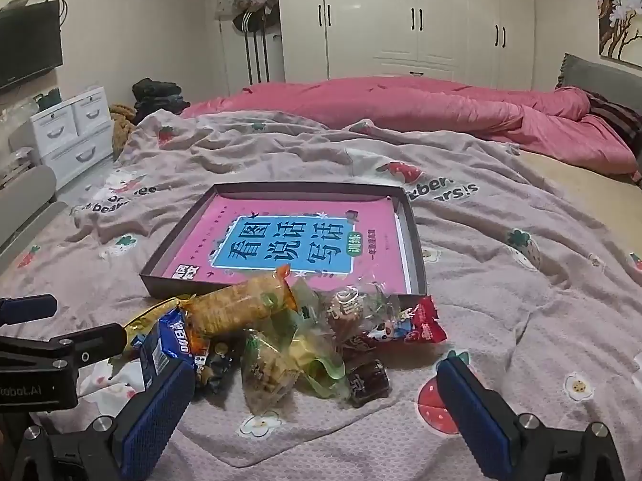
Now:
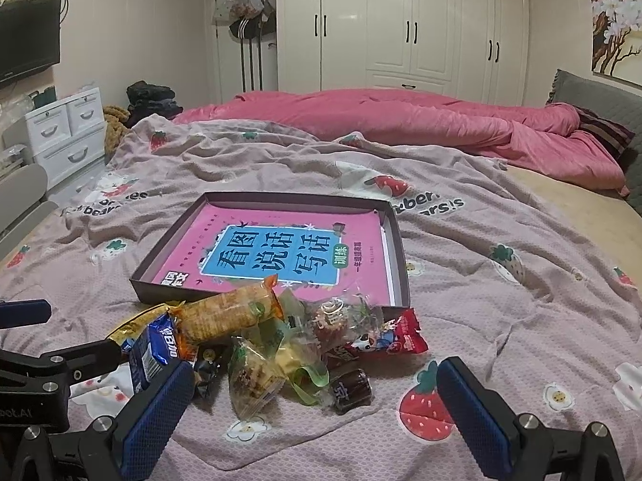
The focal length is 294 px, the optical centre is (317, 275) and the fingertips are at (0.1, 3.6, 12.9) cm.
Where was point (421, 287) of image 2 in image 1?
[438, 274]
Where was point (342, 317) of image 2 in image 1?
[357, 306]
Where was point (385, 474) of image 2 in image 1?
[403, 469]
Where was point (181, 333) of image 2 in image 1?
[192, 327]
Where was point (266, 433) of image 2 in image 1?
[281, 428]
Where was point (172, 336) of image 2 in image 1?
[182, 331]
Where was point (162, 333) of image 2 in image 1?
[172, 327]
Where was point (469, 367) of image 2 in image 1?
[489, 356]
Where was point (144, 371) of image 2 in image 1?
[155, 367]
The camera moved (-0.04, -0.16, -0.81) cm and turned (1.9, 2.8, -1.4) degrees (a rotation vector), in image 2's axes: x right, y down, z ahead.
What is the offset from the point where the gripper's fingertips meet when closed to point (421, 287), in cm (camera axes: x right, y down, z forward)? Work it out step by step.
In image 1: (438, 274)
Lens distortion: small
With the camera's turn undone = (438, 274) rotated by (-1.9, -2.8, 1.4) degrees = (421, 286)
Disparity in y = 286 − 287 = -1 px, too small to triangulate
Estimated depth ≈ 32.0 cm
Right of the camera ≈ 11.8 cm
Down from the camera ≈ 1.3 cm
Offset = (right, down, depth) − fingertips = (11.8, 1.3, 32.0) − (0.1, 3.6, 12.9) = (11.7, -2.3, 19.1) cm
If I closed now, would that point be between the fingertips? no
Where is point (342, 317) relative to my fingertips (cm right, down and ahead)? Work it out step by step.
In image 1: (357, 306)
Lens distortion: small
With the camera's turn undone = (357, 306) rotated by (-1.9, -2.8, 1.4) degrees = (342, 316)
Disparity in y = 316 − 317 = -1 px, too small to triangulate
Estimated depth ≈ 22.8 cm
Right of the camera = (x − centre x) × depth ÷ focal length = (342 − 317) × 22.8 ÷ 294 = 1.9 cm
Down from the camera = (y − centre y) × depth ÷ focal length = (317 − 275) × 22.8 ÷ 294 = 3.3 cm
Offset = (right, down, depth) − fingertips = (1.9, 3.3, 22.8) − (0.1, 3.6, 12.9) = (1.8, -0.3, 9.9) cm
If I closed now, would that point be between the fingertips? no
